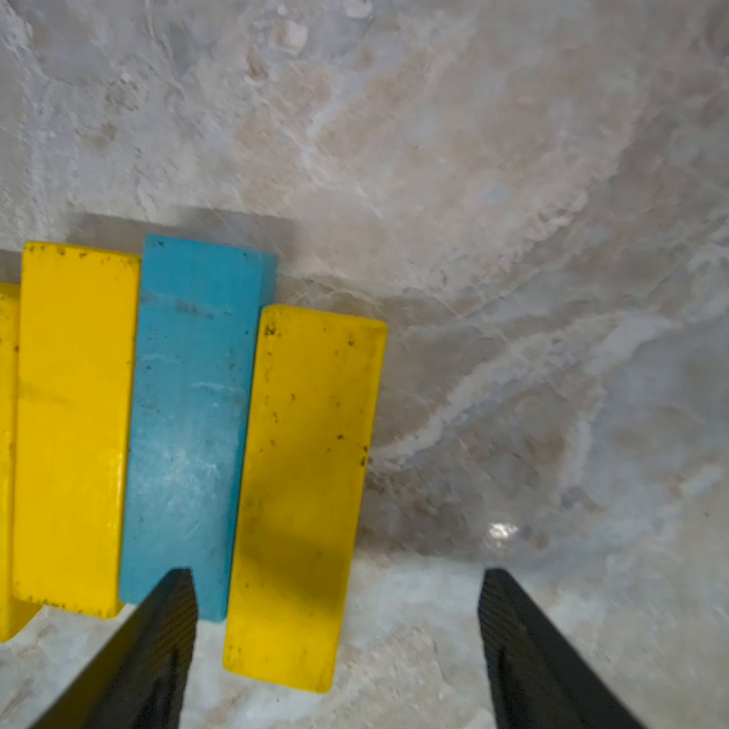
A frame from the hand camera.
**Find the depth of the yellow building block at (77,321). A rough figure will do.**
11 cm from the camera.

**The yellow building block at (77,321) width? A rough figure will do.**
Probably around 3 cm.

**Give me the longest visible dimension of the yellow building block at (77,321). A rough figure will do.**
around 9 cm

